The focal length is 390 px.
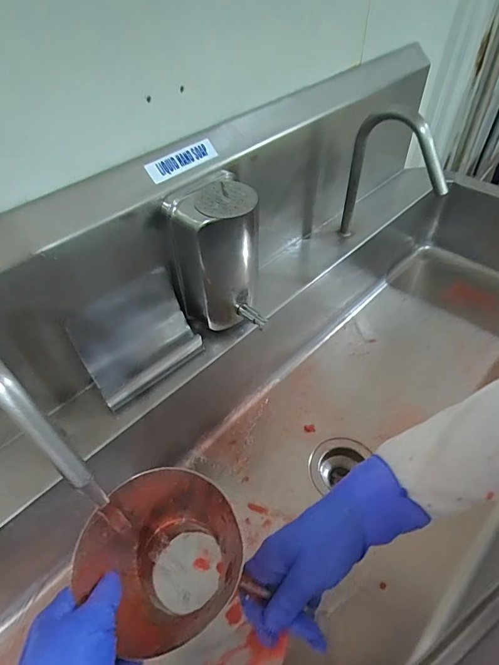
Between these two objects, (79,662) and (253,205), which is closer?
(79,662)

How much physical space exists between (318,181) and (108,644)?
704 mm

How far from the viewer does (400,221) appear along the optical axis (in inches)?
39.31

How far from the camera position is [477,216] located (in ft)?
3.074

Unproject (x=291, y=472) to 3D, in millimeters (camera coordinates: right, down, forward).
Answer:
(71, 235, 661)

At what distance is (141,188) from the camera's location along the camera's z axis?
46.0cm

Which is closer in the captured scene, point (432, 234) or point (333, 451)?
point (333, 451)

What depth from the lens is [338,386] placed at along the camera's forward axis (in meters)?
0.763

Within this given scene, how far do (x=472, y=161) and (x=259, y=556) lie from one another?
166.2 centimetres

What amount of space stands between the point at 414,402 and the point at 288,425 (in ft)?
0.783

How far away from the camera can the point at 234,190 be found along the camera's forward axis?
0.485 meters

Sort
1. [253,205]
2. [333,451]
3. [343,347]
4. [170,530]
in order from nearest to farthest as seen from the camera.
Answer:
[170,530]
[253,205]
[333,451]
[343,347]

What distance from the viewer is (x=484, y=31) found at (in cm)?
99.1

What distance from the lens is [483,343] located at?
0.822 metres

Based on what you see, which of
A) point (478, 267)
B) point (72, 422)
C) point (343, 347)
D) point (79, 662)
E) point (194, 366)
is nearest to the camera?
point (79, 662)

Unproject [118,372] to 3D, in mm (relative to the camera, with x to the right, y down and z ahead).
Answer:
(-175, 53, 524)

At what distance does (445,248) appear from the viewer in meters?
1.014

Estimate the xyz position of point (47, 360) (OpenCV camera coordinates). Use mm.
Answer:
(-244, 34, 476)

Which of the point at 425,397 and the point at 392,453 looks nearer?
the point at 392,453

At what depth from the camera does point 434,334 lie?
2.751 feet

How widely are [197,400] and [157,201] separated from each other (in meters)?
0.368

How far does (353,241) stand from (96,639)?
0.707 m

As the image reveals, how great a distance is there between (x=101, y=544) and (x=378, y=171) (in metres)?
0.992
